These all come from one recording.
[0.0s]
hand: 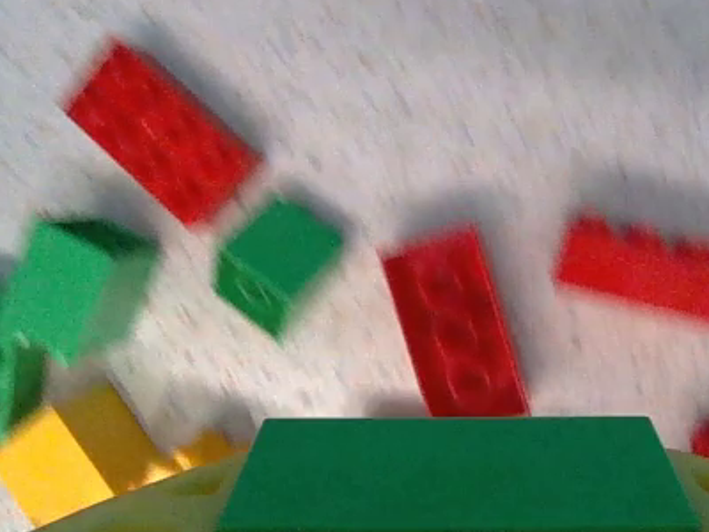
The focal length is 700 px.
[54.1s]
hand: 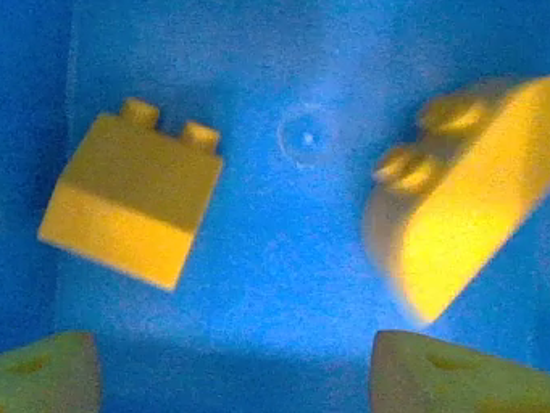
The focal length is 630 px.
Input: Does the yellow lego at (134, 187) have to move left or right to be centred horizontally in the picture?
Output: Right.
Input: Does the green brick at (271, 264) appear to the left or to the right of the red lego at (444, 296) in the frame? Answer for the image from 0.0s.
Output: Left.
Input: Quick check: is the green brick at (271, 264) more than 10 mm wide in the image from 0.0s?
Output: Yep.
